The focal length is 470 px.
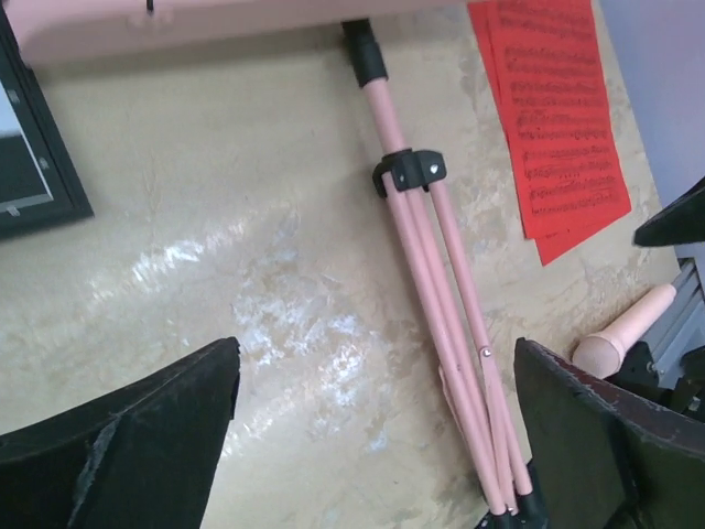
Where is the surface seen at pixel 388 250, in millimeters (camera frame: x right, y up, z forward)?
(31, 12, 402)

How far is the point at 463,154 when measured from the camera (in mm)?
453

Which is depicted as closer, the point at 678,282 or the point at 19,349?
the point at 19,349

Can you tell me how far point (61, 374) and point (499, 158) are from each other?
0.410 meters

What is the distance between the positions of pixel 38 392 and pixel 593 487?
0.969ft

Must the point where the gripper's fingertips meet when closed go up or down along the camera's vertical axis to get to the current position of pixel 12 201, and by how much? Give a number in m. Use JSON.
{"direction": "up", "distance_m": 0.058}

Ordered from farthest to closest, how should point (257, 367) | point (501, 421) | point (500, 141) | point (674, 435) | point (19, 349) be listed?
point (500, 141) → point (501, 421) → point (257, 367) → point (19, 349) → point (674, 435)

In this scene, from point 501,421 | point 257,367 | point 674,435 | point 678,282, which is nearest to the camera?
point 674,435

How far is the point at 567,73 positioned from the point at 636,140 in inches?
6.46

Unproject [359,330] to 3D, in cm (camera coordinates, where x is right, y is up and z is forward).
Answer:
(0.7, -5.3, 38.4)

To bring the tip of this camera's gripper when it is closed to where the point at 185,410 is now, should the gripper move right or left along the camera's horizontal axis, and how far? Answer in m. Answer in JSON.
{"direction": "left", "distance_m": 0.045}

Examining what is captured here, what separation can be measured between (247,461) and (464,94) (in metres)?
0.376

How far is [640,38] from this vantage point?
0.588 m

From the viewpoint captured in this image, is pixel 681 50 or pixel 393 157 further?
pixel 681 50

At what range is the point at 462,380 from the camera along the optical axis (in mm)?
385

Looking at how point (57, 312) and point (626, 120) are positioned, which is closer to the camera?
point (57, 312)

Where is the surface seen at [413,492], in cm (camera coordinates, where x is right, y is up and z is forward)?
(5.3, -19.6, 40.2)

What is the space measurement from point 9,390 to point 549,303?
46.7 centimetres

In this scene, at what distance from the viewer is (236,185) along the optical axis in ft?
1.120

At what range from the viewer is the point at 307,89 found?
0.374m

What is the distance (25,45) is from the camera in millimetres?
248

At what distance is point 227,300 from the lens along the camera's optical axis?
0.334 metres

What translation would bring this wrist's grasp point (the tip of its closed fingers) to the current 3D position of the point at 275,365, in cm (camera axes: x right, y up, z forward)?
(-6.2, -4.7, 20.0)

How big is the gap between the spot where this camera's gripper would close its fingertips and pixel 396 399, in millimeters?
267

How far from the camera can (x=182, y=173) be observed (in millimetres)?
324

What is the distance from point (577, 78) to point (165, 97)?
47.9cm

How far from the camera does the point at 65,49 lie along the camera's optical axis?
259mm
